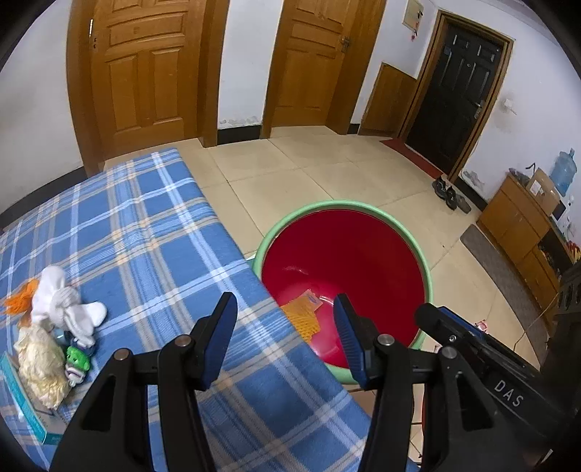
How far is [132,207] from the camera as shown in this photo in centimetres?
23.0

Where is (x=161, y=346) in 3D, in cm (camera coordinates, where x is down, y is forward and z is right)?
(8.6, 14.5, -10.3)

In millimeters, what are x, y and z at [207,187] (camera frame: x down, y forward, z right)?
(-290, 1155, -446)

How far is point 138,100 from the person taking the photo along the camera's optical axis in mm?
1047

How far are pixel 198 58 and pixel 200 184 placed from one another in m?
0.941

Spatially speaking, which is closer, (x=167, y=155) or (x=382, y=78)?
(x=167, y=155)

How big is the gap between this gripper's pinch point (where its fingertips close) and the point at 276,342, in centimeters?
6.2

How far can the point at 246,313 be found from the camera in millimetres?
180

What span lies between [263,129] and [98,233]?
164.0 cm

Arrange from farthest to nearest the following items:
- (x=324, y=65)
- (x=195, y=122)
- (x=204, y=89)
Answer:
(x=324, y=65) > (x=195, y=122) > (x=204, y=89)

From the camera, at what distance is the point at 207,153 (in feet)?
4.561

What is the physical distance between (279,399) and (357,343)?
4.18 inches

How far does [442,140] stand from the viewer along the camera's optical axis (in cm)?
200.3

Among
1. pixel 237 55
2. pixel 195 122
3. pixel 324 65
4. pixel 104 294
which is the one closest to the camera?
pixel 104 294

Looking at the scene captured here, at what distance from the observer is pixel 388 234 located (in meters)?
0.322

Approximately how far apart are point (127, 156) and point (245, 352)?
68.46 inches

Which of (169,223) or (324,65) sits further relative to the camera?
(324,65)

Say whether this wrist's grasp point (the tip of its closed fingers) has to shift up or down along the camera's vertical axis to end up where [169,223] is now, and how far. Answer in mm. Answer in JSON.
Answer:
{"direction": "up", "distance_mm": 53}

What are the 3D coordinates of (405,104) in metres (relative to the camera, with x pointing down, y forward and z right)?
(-1.657, 2.079, 1.438)

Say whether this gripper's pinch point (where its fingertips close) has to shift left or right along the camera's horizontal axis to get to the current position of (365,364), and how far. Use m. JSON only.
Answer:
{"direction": "right", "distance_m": 0.027}

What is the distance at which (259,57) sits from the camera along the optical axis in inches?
43.52

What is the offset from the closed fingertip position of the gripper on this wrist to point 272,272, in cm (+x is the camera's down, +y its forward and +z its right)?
(1.3, 19.8, -2.3)

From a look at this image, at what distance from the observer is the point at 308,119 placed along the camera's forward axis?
197.1cm

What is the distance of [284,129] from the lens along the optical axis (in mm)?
1868

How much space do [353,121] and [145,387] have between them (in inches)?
96.01

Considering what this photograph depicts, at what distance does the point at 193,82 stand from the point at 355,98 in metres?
1.453

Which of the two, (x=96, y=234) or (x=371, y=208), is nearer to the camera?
(x=96, y=234)
